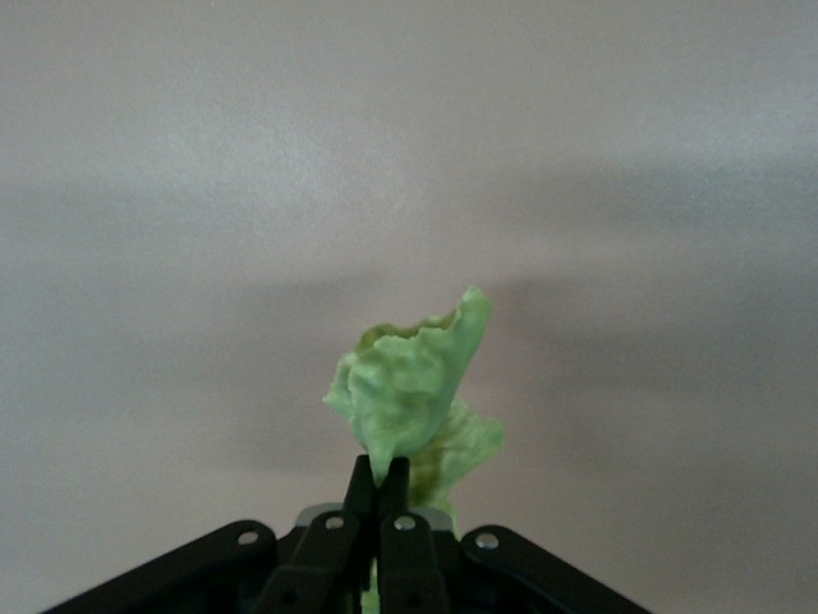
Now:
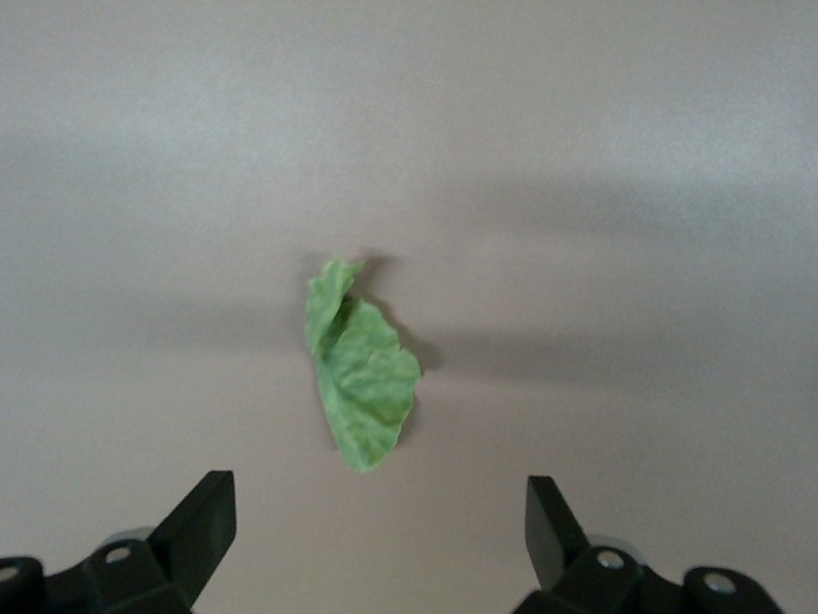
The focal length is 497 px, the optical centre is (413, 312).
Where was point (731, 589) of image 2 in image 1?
on the gripper
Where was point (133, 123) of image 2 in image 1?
[123, 181]
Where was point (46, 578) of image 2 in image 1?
on the gripper
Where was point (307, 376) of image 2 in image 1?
[315, 422]
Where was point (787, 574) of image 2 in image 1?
out of view
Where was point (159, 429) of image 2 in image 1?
[173, 483]
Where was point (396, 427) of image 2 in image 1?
hidden
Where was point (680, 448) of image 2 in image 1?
[731, 480]
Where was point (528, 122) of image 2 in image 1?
[523, 138]
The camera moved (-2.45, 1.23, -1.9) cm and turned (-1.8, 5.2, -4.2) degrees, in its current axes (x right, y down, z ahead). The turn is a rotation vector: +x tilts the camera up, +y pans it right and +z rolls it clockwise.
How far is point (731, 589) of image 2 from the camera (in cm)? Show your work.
In image 1: it moves with the camera, so can't triangulate
Depth ≈ 9.3 cm
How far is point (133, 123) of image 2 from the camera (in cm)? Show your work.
In image 1: (123, 181)
Lens distortion: small
Without the rotation = (123, 181) rotated by (1.8, -5.2, 4.2) degrees = (68, 132)
Disparity in x = 68 - 133 = -65 px
Pixels from centre = 68 - 413 = -345 px
Depth = (focal length * move right - pixels from centre * move ahead) / disparity = (497 * (-2.45) - (-345) * (-1.9)) / (-65) = (-1217.65 - 655.5) / (-65) = -1873.15 / (-65) = 28.8 cm
